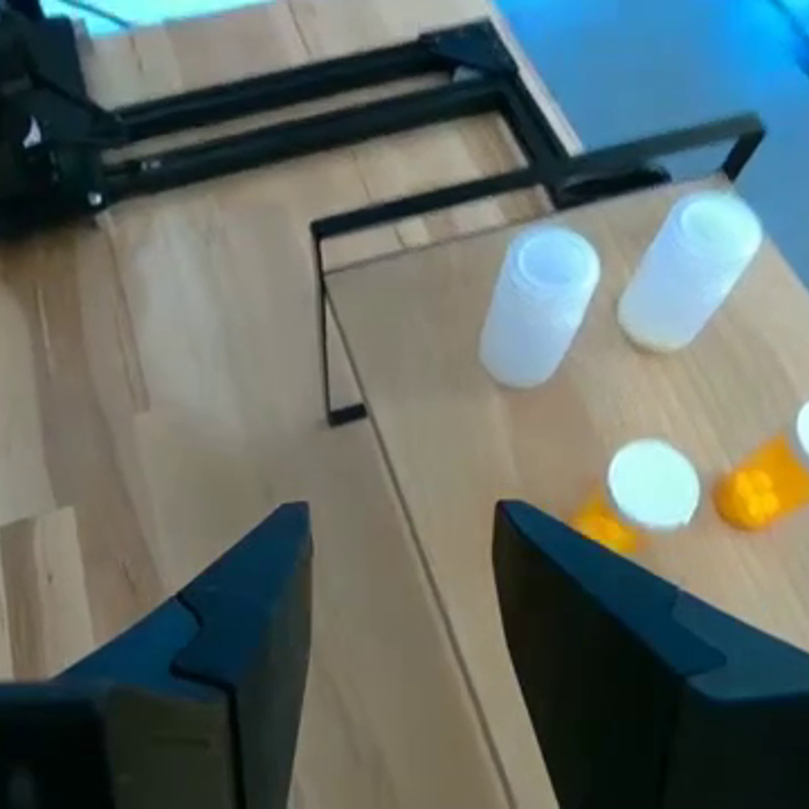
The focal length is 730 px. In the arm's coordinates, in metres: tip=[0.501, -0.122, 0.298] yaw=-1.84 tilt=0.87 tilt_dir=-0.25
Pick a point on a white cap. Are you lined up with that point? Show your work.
White cap: at (652, 484)
Going straight down, the gripper lands at: (381, 729)
Offset right in the image ≈ 0.076 m
Offset up in the image ≈ 0.046 m
Image right, in the arm's axes = (cos(yaw), sin(yaw)) = (cos(-1.84), sin(-1.84)) = (-0.266, -0.964)
Image up, in the arm's axes = (-sin(yaw), cos(yaw)) = (0.964, -0.266)
Move = offset right × image right + offset up × image up = 0.076 × (-0.266, -0.964) + 0.046 × (0.964, -0.266) = (0.024, -0.085) m
Target = tip + move = (0.501, -0.122) + (0.024, -0.085) = (0.525, -0.207) m
Distance to move = √(0.024² + (-0.085)²) = 0.088 m
Lined up (within 0.02 m)? 0.088 ≥ 0.02, so no
